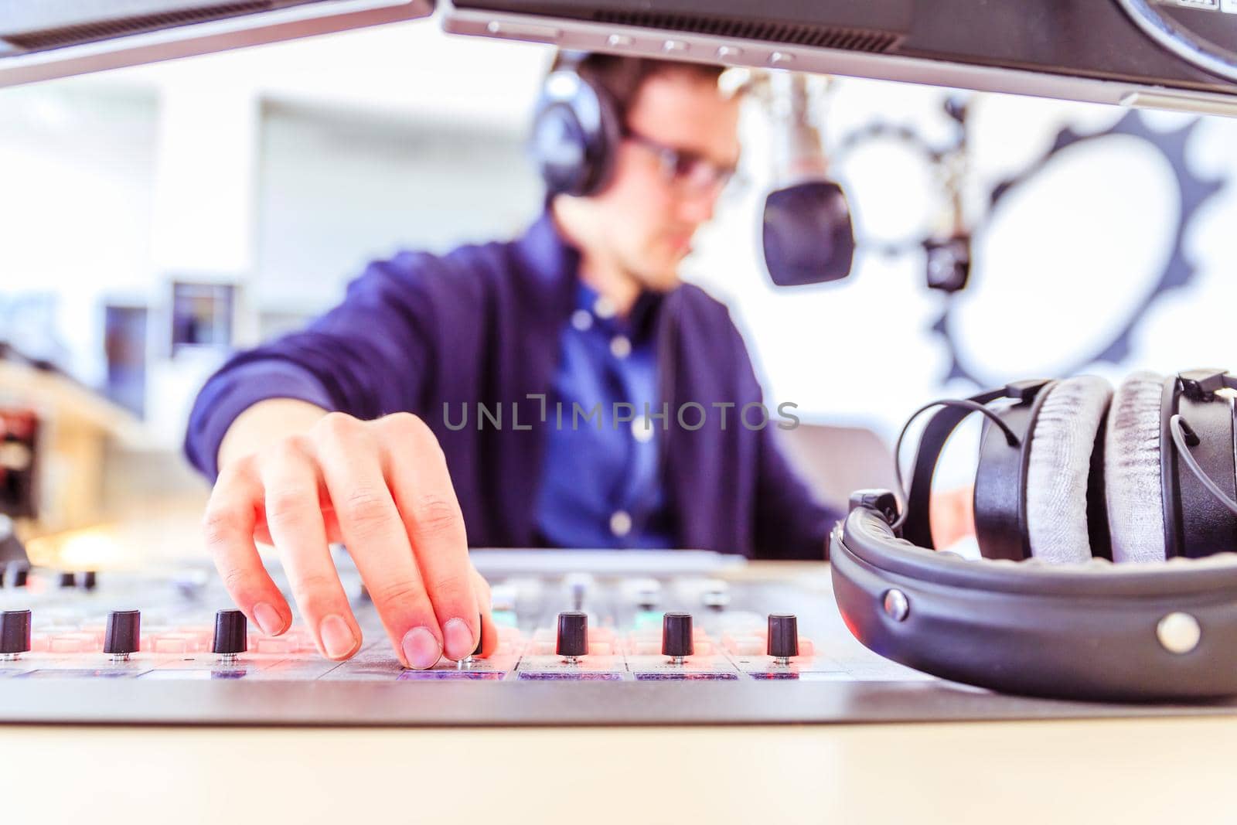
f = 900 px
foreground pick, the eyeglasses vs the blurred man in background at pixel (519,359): the eyeglasses
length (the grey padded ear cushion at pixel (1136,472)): 2.9 inches
